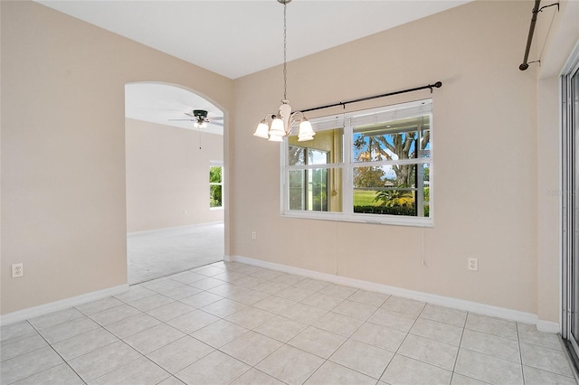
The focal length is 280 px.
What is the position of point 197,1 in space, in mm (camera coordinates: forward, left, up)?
(2656, 874, 1822)

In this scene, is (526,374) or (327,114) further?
(327,114)

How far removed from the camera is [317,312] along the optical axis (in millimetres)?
2715

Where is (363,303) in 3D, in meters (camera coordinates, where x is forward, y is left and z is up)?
(2.93, -0.77, -1.16)

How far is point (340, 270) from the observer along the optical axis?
3510 mm

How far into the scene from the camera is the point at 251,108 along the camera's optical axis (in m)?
4.38

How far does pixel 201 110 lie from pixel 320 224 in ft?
12.8

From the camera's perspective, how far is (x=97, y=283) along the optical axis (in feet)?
10.2

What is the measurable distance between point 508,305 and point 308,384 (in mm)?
2061

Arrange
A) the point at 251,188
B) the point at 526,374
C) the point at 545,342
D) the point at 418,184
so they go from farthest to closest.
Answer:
the point at 251,188 > the point at 418,184 > the point at 545,342 > the point at 526,374

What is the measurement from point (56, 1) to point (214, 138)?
6377mm

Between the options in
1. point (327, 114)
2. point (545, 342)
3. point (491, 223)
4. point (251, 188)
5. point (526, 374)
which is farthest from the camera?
point (251, 188)

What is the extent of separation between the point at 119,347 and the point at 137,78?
2.95 m

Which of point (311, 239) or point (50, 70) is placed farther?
point (311, 239)

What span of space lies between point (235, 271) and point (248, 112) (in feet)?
8.03

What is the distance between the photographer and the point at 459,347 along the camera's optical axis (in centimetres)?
210

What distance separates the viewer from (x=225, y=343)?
7.09 feet

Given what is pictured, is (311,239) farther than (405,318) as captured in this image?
Yes

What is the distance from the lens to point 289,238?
3996 millimetres

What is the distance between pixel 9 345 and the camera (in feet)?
7.07

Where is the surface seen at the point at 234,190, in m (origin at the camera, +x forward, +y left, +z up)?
(4.60, 0.90, 0.04)

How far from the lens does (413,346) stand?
2.12 meters

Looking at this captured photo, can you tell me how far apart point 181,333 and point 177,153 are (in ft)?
21.4
